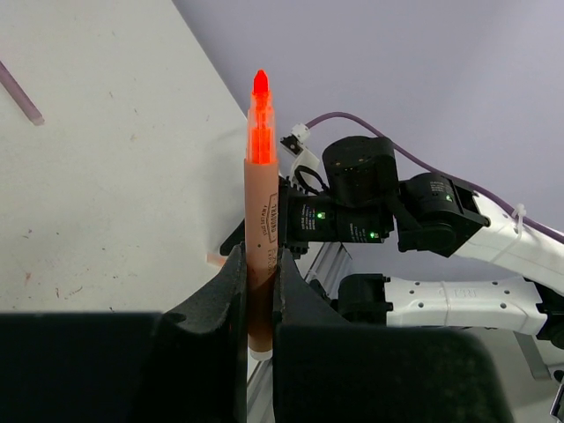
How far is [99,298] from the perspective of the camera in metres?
0.33

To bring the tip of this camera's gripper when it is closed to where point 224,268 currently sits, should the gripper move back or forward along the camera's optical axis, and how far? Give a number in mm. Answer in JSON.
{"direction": "back", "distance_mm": 37}

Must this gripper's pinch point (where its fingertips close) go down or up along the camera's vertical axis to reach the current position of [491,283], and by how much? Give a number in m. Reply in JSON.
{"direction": "down", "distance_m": 0.077}

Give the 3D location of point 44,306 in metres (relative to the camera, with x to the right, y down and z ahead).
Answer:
(-0.204, 0.080, 0.294)

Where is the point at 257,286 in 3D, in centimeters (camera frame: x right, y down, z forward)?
(-0.7, 2.1, 9.8)

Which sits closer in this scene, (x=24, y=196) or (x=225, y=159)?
(x=24, y=196)

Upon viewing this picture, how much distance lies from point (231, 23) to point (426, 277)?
0.70m

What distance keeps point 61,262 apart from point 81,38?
30.9cm

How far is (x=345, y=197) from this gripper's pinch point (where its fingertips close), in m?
0.22

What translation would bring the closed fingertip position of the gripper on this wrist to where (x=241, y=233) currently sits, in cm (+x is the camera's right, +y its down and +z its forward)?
(-4.5, 0.8, 29.4)

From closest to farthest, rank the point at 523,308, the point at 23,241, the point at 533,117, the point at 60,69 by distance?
the point at 23,241 < the point at 60,69 < the point at 523,308 < the point at 533,117

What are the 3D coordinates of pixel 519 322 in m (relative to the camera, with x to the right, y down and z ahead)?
(0.305, 0.139, 0.435)

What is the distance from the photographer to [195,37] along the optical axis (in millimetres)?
682

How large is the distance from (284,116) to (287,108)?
19 millimetres

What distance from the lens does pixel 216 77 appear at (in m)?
0.69

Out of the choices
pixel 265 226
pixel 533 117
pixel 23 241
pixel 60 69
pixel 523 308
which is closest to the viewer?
pixel 265 226

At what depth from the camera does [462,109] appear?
61.8 centimetres

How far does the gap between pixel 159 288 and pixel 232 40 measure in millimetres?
556

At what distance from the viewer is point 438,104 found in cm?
63.0

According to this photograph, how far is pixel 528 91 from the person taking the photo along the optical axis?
57.0cm

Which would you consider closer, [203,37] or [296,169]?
[296,169]

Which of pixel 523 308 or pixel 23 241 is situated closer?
pixel 23 241

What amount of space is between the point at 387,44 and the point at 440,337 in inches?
27.23

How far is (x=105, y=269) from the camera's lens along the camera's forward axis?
0.35m

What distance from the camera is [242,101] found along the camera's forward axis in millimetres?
764

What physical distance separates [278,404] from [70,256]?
360mm

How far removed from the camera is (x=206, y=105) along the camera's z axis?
618 mm
